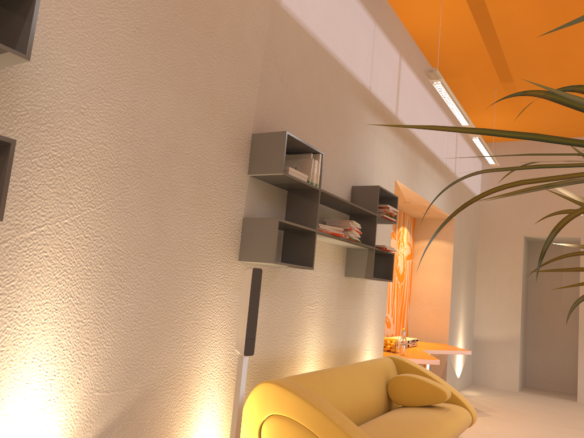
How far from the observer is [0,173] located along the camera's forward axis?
160 centimetres

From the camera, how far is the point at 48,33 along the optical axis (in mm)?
1968

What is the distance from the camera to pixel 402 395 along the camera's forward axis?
396 cm

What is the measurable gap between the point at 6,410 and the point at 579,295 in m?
8.47

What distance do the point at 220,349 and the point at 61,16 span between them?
1856mm

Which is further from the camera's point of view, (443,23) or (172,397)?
(443,23)

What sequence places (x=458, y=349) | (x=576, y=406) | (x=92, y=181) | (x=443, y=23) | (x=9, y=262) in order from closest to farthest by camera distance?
(x=9, y=262) → (x=92, y=181) → (x=443, y=23) → (x=458, y=349) → (x=576, y=406)

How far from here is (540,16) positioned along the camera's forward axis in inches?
201

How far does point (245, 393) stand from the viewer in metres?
3.11

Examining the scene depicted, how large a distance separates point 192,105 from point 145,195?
1.91 ft

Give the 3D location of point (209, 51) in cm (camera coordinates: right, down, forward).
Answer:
(-46, -92, 278)

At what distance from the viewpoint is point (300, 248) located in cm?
337

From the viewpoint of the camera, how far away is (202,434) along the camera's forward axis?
277 centimetres

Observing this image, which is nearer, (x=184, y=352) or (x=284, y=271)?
(x=184, y=352)

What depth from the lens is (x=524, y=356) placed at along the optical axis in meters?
9.07

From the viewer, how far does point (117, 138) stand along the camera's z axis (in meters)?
2.26

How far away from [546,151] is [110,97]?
27.3ft

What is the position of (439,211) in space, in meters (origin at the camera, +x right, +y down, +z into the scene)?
(2.07, -0.10, 7.08)

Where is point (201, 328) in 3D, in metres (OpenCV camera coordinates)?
(-0.49, 0.60, 2.76)

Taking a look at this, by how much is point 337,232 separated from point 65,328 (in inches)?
78.3

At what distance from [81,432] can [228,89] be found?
6.24ft

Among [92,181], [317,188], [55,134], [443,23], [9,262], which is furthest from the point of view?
[443,23]

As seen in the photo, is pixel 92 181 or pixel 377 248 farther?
pixel 377 248
